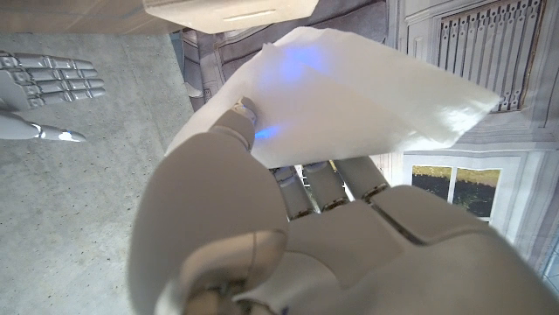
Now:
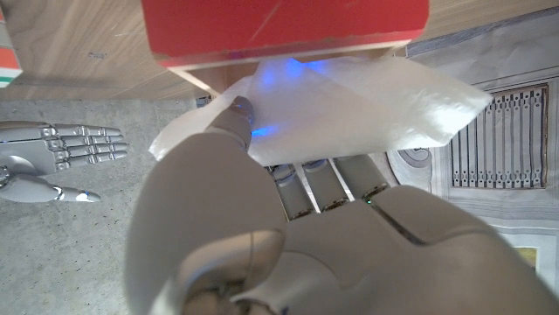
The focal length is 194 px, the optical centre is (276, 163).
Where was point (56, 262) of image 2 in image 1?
[53, 207]
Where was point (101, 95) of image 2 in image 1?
[54, 27]
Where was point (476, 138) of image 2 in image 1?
[463, 61]
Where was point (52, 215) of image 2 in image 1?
[36, 163]
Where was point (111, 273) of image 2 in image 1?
[111, 216]
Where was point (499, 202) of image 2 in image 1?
[474, 127]
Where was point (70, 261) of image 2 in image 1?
[67, 205]
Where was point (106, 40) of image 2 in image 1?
out of view
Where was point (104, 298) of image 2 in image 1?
[109, 237]
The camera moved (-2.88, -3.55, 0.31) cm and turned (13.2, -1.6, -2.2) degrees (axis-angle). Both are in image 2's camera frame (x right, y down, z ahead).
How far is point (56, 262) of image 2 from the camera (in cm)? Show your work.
In image 1: (53, 207)
Lens distortion: small, but non-square pixels can throw off triangulation
Depth: about 58.7 cm
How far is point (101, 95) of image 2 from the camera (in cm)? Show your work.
In image 1: (54, 27)
Lens distortion: small, but non-square pixels can throw off triangulation
Depth: about 59.2 cm
